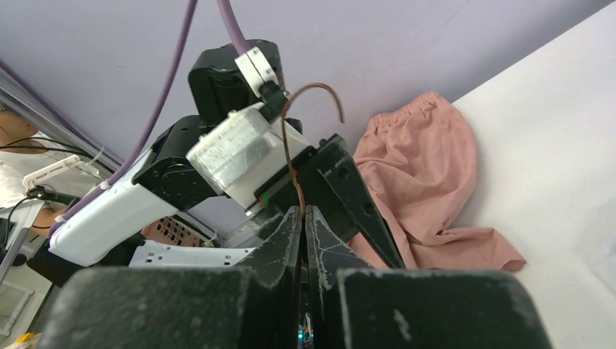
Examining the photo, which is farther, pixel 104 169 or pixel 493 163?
pixel 104 169

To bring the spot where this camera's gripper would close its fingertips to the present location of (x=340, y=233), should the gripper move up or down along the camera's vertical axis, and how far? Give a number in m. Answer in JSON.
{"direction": "down", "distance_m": 0.025}

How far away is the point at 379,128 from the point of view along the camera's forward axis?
65.1 centimetres

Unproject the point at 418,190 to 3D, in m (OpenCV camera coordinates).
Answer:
(0.185, 0.025, 0.521)

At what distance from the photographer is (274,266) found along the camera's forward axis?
0.078 meters

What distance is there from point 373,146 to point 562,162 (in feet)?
0.997

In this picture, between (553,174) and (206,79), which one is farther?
(553,174)

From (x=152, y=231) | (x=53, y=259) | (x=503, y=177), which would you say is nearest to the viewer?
(x=53, y=259)

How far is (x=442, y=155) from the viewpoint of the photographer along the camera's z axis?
1.816 feet

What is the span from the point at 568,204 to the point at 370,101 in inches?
15.19

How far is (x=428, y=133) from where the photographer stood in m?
0.598

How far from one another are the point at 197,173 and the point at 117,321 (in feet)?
0.800

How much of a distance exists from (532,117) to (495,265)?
28.2cm

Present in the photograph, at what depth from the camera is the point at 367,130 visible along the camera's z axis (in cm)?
67.2

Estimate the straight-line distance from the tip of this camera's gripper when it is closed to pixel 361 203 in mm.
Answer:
64

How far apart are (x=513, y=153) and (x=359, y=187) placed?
431 mm

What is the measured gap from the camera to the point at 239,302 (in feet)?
0.117

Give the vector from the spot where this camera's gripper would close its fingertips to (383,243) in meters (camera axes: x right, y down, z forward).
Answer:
(0.052, 0.028, 0.056)

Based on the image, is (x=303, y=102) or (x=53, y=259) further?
(x=303, y=102)

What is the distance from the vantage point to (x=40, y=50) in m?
0.508

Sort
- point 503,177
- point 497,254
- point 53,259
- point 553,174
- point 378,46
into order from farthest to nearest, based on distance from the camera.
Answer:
point 378,46, point 503,177, point 553,174, point 497,254, point 53,259

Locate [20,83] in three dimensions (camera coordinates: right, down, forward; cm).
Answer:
(-48.7, -15.7, 53.1)

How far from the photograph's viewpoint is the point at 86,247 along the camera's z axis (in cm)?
35.2

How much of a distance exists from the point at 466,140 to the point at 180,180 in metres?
0.464

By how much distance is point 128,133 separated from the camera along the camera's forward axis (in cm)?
61.8

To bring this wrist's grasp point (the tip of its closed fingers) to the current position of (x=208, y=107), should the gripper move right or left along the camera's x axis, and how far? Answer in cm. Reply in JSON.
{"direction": "left", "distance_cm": 7.5}

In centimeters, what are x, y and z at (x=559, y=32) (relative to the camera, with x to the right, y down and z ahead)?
(52.3, -29.6, 64.4)
